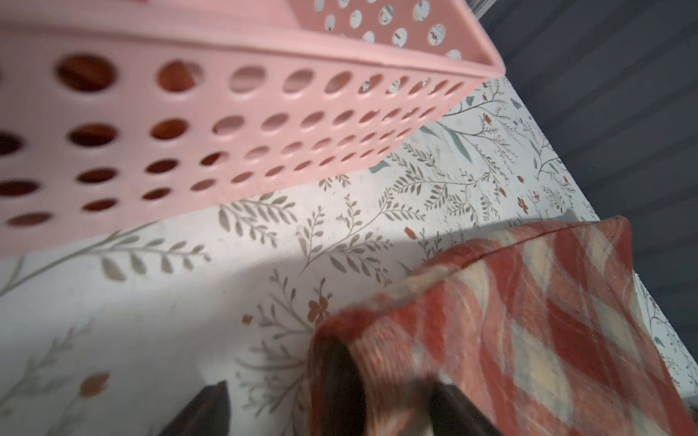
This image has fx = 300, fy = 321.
Question: How far from the camera would you say the surface at <302, 434> is, in centimeters? Format: JSON
Answer: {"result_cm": 10.3}

Question: Measure how much further back the surface at <515, 199> is relative to the surface at <131, 360>. Report lengths in centimeters. Format: JSON
Answer: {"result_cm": 22.2}

Question: How far off is the surface at <645, 32> from whoever took this picture, in centimeters? Format: JSON
Answer: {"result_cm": 41.8}

Question: how far the surface at <236, 394> from the surface at <645, 32>
Report lengths in centimeters. Format: JSON
Answer: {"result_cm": 58.8}

